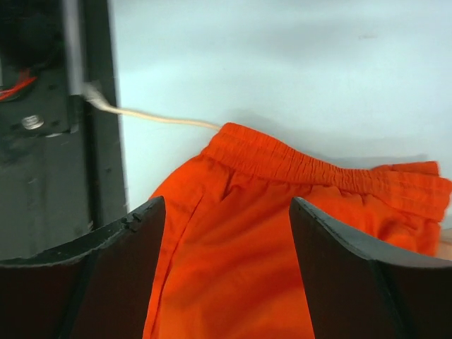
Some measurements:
Is the fingertip distance to the waistband at (x=311, y=169) shorter than 30 cm? Yes or no?

Yes.

